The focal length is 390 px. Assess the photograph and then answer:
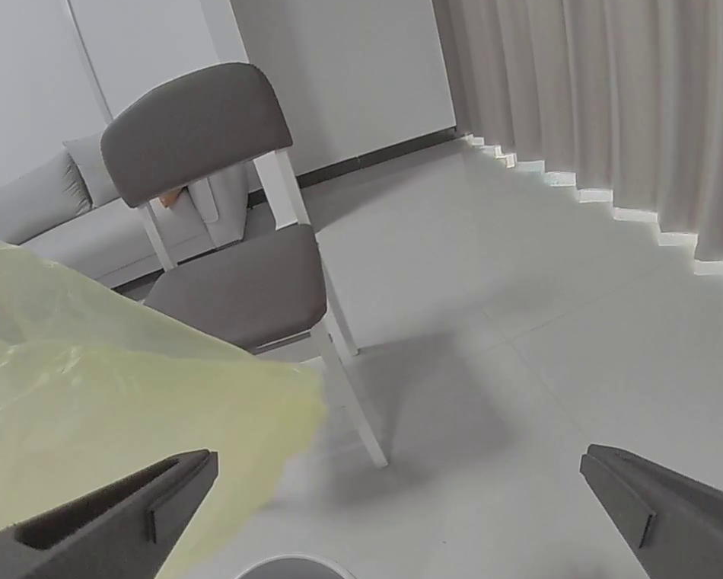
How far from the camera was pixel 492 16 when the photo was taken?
4.920 ft

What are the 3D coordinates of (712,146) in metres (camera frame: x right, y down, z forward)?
(0.933, -0.367, 0.770)

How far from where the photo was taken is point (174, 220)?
1577 millimetres

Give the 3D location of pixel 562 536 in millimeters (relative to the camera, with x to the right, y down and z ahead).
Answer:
(337, 436, 575)

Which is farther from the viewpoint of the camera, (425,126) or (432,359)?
(425,126)

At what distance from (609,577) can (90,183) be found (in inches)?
100.46

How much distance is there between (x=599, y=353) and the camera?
85.1 cm

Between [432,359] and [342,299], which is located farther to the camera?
[342,299]

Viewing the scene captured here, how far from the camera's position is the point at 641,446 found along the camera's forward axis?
0.643 meters

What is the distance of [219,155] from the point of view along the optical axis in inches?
29.42

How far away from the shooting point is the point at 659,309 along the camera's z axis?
88.1cm

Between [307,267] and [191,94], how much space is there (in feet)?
1.384

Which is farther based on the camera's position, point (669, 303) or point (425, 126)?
point (425, 126)

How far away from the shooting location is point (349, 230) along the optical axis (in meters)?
1.768

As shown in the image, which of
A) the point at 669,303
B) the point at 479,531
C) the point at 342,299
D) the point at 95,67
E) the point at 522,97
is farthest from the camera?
the point at 95,67

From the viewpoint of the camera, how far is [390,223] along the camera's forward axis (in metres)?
1.710

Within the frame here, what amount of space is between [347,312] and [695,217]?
1.172 meters

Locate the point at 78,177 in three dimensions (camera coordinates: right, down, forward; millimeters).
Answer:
(-1593, -592, 1896)

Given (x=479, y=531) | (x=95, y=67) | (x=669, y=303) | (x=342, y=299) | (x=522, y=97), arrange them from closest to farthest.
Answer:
1. (x=479, y=531)
2. (x=669, y=303)
3. (x=342, y=299)
4. (x=522, y=97)
5. (x=95, y=67)

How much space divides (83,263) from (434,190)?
171.3 cm

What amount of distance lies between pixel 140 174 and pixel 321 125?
1712 mm

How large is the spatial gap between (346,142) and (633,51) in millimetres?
1712

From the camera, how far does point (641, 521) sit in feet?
0.211
